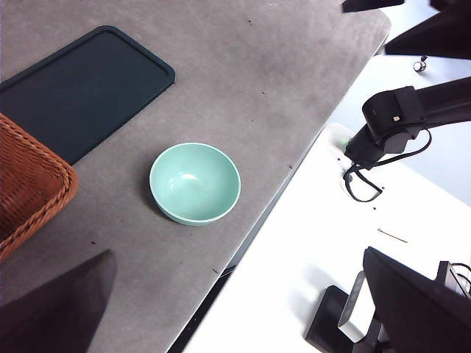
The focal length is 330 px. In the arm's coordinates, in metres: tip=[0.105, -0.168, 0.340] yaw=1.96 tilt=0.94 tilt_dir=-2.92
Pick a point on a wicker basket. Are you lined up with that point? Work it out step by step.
Wicker basket: at (38, 183)
Where the gripper would land if lowered straight down: (180, 349)
Gap right in the image ≈ -0.193 m
Gap up in the image ≈ 0.176 m
Image right, in the arm's axes = (cos(yaw), sin(yaw)) = (cos(1.96), sin(1.96)) = (-0.379, 0.925)
Image up, in the arm's axes = (-sin(yaw), cos(yaw)) = (-0.925, -0.379)
Move = gap right * image right + gap up * image up = -0.193 * (-0.379, 0.925) + 0.176 * (-0.925, -0.379) = (-0.090, -0.245) m
Goal = tip + move = (0.105, -0.168) + (-0.090, -0.245) = (0.015, -0.413) m
Distance to move = sqrt((-0.090)^2 + (-0.245)^2) = 0.261 m
Lined up (within 0.02 m)? 0.261 >= 0.02, so no
